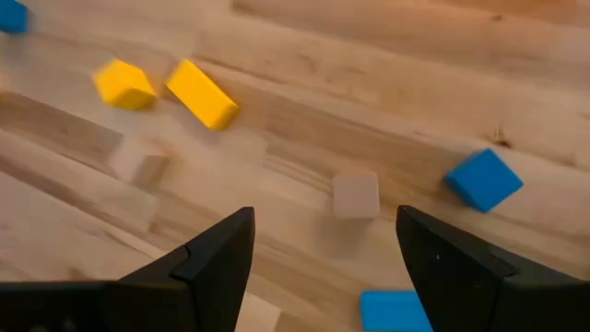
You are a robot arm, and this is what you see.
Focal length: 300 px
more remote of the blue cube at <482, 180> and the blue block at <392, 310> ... the blue block
